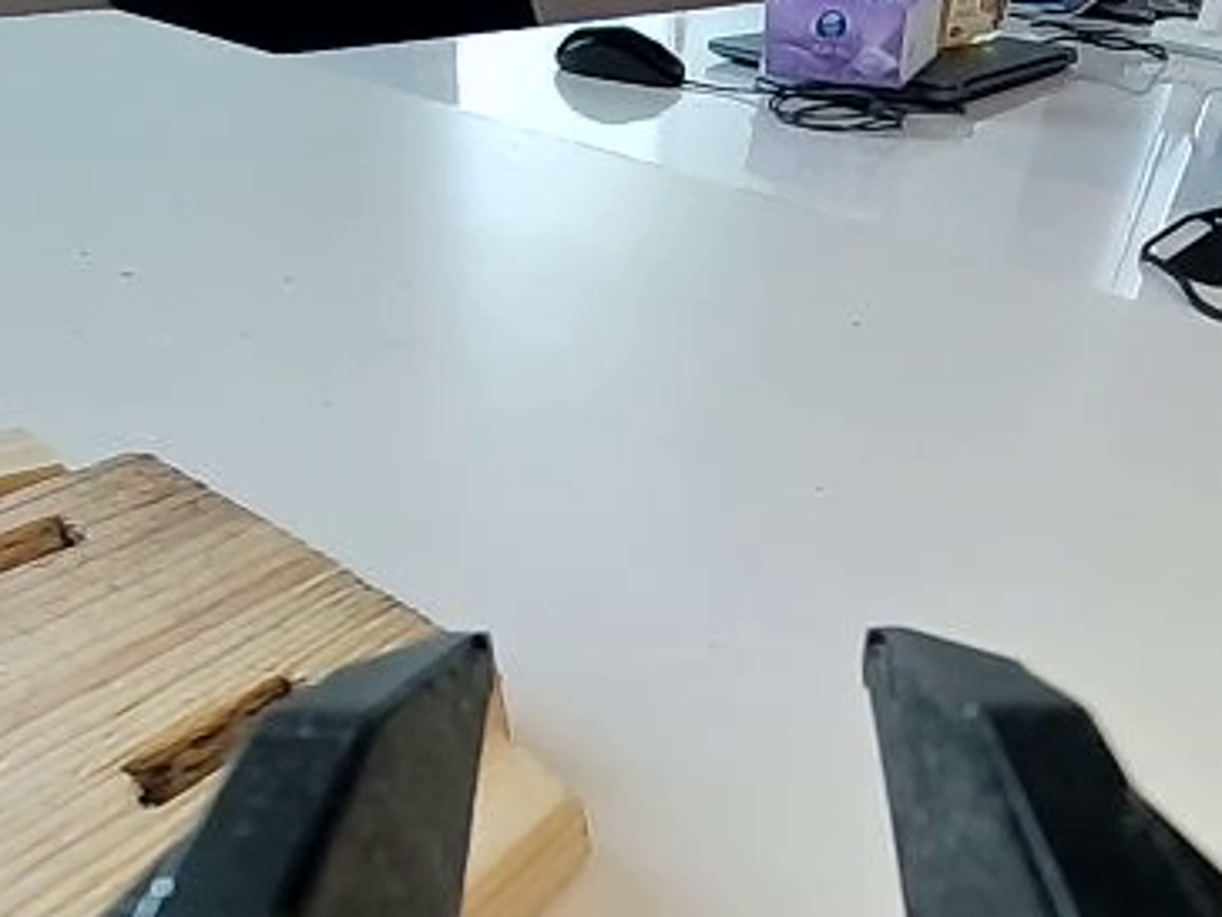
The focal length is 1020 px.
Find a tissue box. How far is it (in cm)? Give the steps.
Location: (837, 28)
Edges: (768, 26), (939, 34)
Size in pixels = √((939 - 768)² + (34 - 26)²) = 171 px
Real size ≈ 13.1 cm
Depth = focal length × real size / size in pixels = 1020 × 13.1 / 171 = 78.1 cm
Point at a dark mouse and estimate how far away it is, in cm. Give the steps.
Location: (595, 52)
Edges: (562, 45), (682, 64)
Size in pixels = √((682 - 562)² + (64 - 45)²) = 121 px
Real size ≈ 9.3 cm
Depth = focal length × real size / size in pixels = 1020 × 9.3 / 121 = 78.4 cm
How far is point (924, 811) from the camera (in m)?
0.08
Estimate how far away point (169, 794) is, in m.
0.16
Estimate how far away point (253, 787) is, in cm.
6.7
